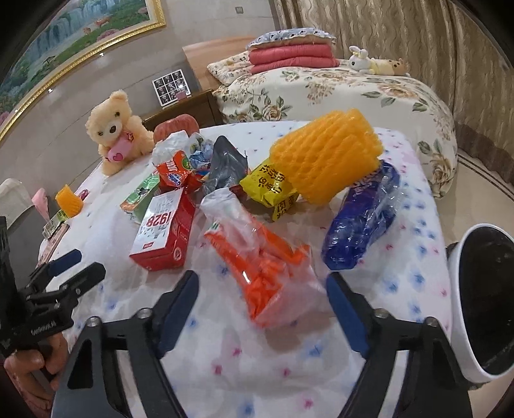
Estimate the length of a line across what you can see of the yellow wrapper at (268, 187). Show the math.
Actual size ≈ 4.9 cm
Edge pixels: (252, 170), (288, 209)
Apparent size = √((288 − 252)² + (209 − 170)²) = 53 px
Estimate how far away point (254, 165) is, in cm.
26.3
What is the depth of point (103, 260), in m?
0.196
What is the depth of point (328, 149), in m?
0.131
